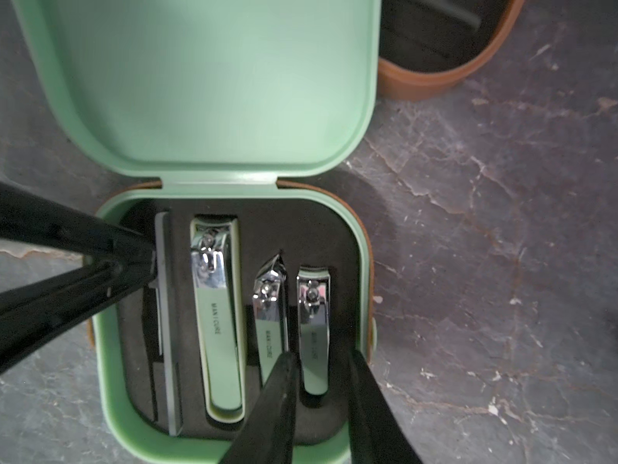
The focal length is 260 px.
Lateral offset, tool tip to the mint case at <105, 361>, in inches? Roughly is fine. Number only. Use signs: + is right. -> -4
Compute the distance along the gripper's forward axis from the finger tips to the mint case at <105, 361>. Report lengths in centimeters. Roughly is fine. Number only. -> 1
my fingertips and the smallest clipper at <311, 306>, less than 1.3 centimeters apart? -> nope
